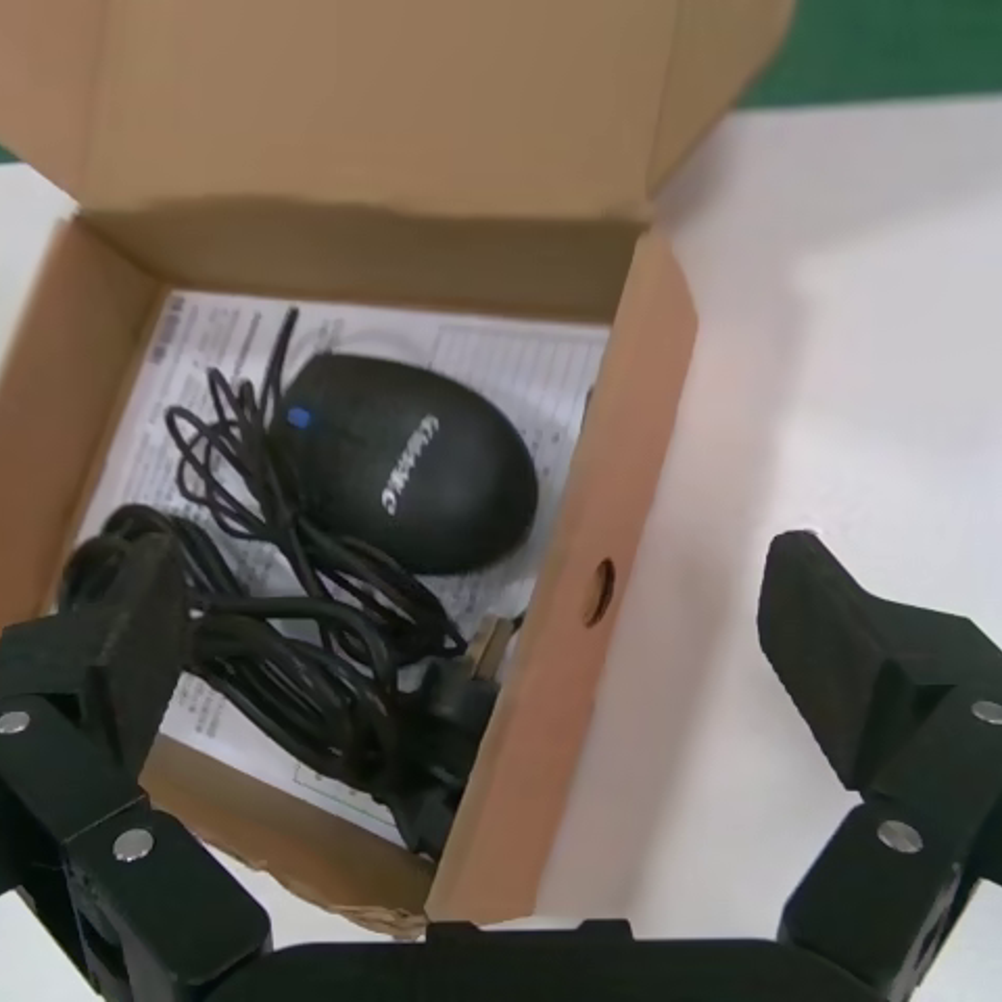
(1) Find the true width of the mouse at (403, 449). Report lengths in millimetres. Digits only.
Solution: 53
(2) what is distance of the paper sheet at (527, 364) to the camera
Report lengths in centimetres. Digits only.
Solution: 29.1
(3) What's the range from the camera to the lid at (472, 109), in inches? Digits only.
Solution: 10.2
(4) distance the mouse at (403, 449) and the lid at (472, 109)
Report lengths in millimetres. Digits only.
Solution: 99
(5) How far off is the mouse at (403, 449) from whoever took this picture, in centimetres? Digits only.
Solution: 25.8
